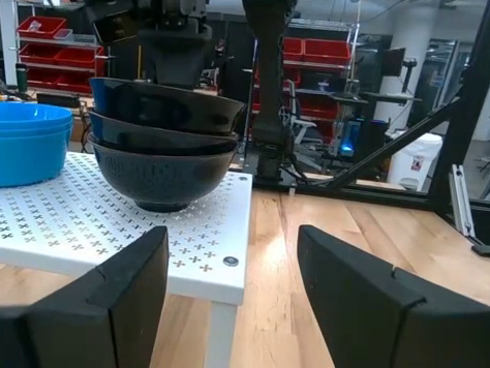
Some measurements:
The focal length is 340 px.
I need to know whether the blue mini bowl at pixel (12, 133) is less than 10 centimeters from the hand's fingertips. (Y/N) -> N
